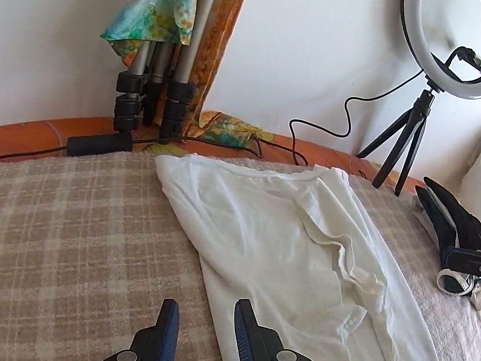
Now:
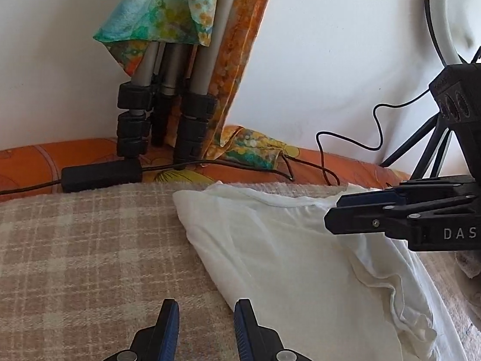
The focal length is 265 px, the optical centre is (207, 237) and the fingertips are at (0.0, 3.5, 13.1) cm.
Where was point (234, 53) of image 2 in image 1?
[212, 50]
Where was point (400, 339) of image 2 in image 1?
[349, 292]
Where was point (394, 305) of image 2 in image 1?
[343, 262]
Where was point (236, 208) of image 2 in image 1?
[204, 171]
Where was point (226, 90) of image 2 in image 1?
[204, 80]
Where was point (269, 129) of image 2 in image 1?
[246, 116]
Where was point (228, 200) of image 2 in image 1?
[198, 165]
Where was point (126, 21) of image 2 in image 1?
[125, 25]
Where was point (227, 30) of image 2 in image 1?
[206, 31]
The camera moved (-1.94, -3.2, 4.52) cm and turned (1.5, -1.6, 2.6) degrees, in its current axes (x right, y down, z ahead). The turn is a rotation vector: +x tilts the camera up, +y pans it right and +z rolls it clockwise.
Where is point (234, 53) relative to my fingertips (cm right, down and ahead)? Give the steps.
Same point in image 1: (212, 50)
Lens distortion: too large to triangulate
Estimated depth ≈ 17.7 cm
Right of the camera ≈ 2.1 cm
Down from the camera ≈ -14.9 cm
From the fingertips = (right, down, depth) - fingertips = (2.1, -14.9, 17.7) - (0.0, 3.5, 13.1) = (2.1, -18.4, 4.6) cm
If I closed now, would that point be between the fingertips? no
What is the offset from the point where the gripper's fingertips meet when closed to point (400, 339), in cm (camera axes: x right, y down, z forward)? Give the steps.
Same point in image 1: (349, 292)
Lens distortion: too large to triangulate
Estimated depth ≈ 15.6 cm
Right of the camera ≈ 15.2 cm
Down from the camera ≈ 8.0 cm
From the fingertips = (right, down, depth) - fingertips = (15.2, 8.0, 15.6) - (0.0, 3.5, 13.1) = (15.2, 4.5, 2.5) cm
If I closed now, would that point be between the fingertips? no
